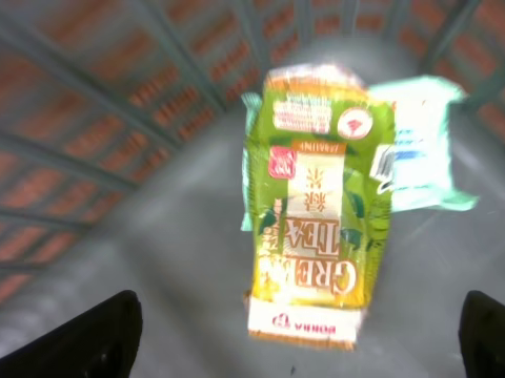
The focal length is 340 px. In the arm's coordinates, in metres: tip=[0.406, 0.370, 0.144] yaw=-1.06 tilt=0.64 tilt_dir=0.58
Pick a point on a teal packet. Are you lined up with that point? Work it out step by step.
Teal packet: at (421, 95)
Going straight down, the gripper lands at: (303, 278)
Gap right in the image ≈ 0.067 m
Gap up in the image ≈ 0.103 m
Image right, in the arm's axes = (cos(yaw), sin(yaw)) = (cos(-1.06), sin(-1.06)) = (0.489, -0.872)
Image up, in the arm's axes = (-sin(yaw), cos(yaw)) = (0.872, 0.489)
Move = gap right * image right + gap up * image up = 0.067 * (0.489, -0.872) + 0.103 * (0.872, 0.489) = (0.123, -0.008) m
New position = tip + move = (0.406, 0.370) + (0.123, -0.008) = (0.529, 0.362) m
Distance to move = sqrt(0.123^2 + (-0.008)^2) = 0.123 m
Lined up (within 0.02 m)? 0.123 >= 0.02, so no
